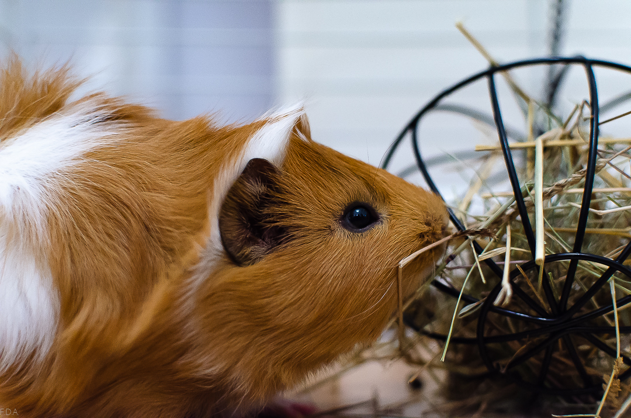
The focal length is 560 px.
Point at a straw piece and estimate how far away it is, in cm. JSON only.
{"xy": [538, 202], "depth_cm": 17.1}
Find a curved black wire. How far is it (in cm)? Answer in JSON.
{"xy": [588, 182], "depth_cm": 16.3}
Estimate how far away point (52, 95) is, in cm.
18.7
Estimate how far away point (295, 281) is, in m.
0.17
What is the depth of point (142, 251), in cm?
16.3
